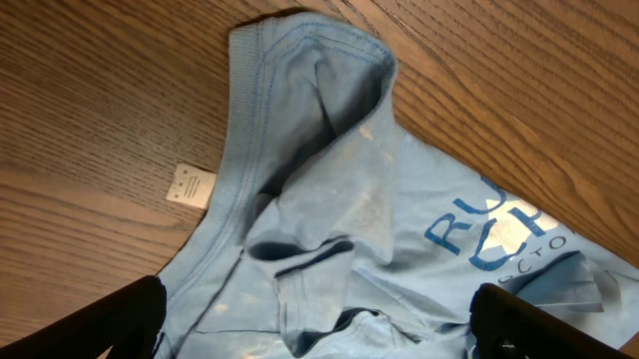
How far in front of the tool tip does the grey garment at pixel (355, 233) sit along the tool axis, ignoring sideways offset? About 4.0 inches
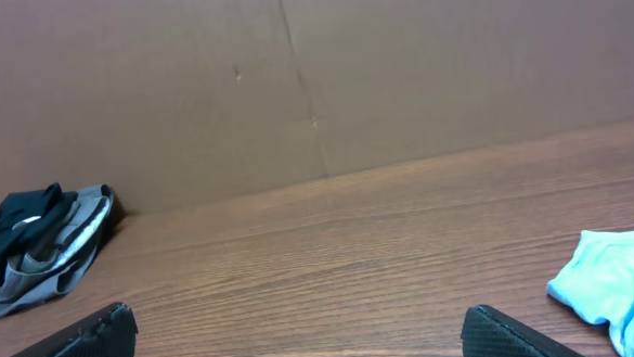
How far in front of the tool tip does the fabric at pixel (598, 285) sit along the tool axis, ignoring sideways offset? About 5.8 inches
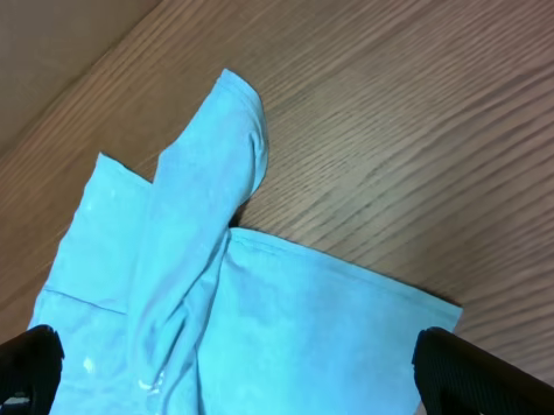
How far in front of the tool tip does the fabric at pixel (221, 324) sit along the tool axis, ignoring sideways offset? About 8.0 inches
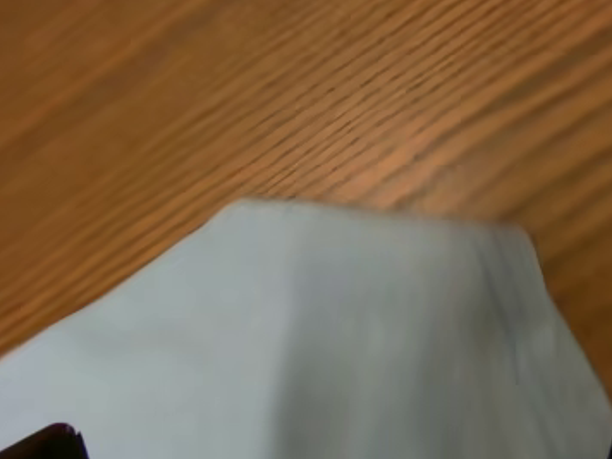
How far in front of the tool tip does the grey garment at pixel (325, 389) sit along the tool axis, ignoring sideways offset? About 3.0 inches
